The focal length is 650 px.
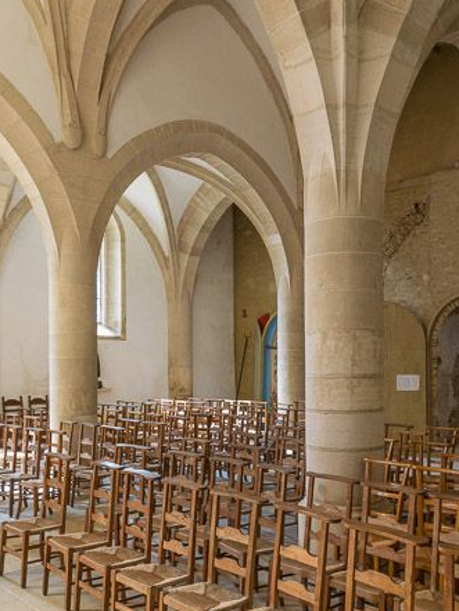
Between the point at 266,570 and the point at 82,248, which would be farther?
the point at 82,248

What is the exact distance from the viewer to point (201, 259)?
1877 cm

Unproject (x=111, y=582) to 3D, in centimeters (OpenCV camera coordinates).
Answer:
(-68, 158, 359)

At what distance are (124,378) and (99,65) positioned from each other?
30.1 ft

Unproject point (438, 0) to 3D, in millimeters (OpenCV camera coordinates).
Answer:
(1698, -2453, 5487)

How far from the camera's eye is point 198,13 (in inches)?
412

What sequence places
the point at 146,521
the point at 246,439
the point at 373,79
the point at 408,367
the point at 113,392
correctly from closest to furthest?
the point at 146,521 → the point at 373,79 → the point at 246,439 → the point at 408,367 → the point at 113,392

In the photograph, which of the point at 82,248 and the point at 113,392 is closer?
the point at 82,248

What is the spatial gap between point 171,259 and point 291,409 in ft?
24.1

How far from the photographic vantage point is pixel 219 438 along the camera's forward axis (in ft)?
26.5

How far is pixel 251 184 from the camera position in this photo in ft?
38.3

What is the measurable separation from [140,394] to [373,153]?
40.5ft

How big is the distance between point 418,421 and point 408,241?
3.85m

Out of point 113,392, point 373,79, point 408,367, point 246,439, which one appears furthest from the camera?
point 113,392

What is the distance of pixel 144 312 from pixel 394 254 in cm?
660

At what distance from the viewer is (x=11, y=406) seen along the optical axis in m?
14.0

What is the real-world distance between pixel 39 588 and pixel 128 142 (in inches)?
261

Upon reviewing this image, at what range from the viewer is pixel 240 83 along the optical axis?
11.3 meters

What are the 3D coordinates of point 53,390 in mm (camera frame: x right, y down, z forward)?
(-2379, 1149, 8735)

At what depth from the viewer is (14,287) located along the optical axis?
1446cm

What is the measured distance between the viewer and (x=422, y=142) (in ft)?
46.1

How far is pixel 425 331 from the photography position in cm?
1332
